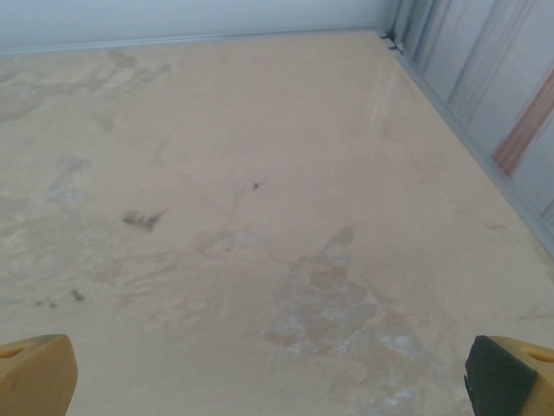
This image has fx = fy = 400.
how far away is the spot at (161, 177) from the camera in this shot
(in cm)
34.9 centimetres.
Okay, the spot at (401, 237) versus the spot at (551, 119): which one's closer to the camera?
The spot at (401, 237).
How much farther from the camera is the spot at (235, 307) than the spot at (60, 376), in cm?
18.9 centimetres.
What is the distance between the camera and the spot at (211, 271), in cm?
29.3 centimetres.
